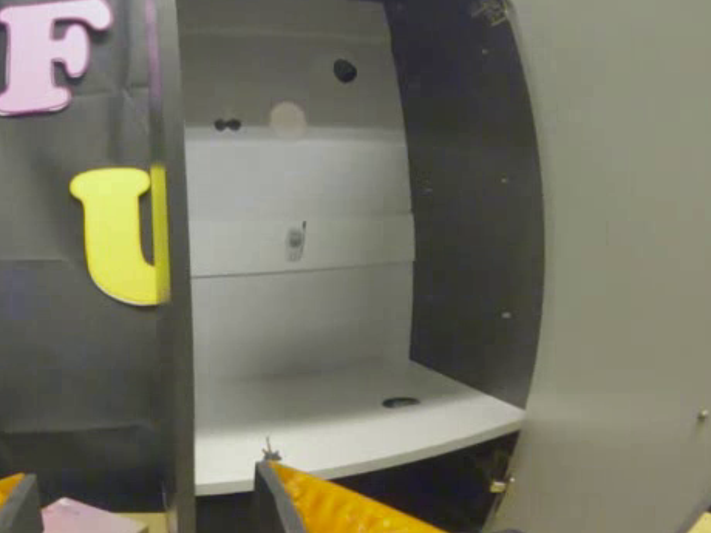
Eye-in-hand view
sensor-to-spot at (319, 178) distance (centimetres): 80
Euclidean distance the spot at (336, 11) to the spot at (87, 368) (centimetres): 97
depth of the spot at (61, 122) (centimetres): 93
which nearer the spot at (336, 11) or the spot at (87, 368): spot at (336, 11)
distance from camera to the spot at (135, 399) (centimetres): 99
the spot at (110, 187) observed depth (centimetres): 97
